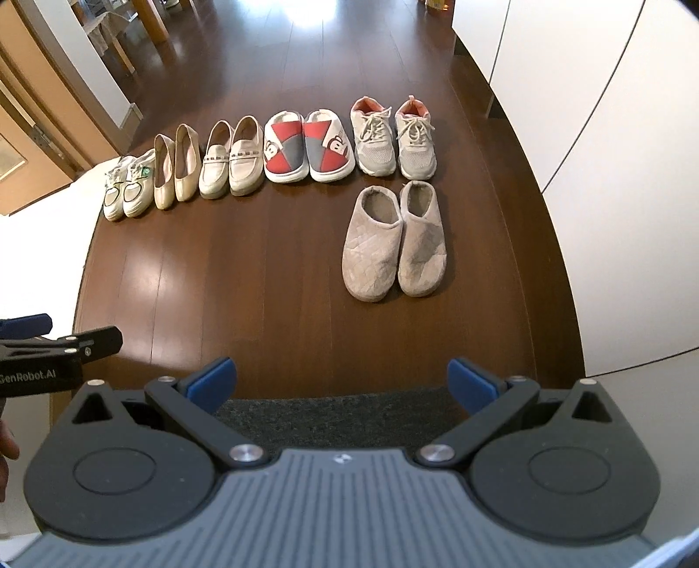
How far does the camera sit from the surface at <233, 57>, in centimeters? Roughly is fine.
It's about 114 centimeters away.
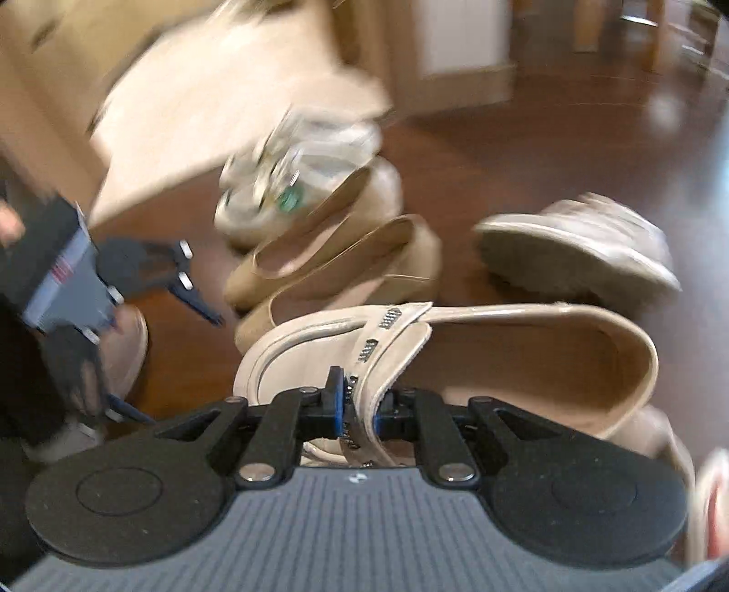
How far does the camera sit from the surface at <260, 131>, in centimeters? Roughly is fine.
It's about 49 centimeters away.
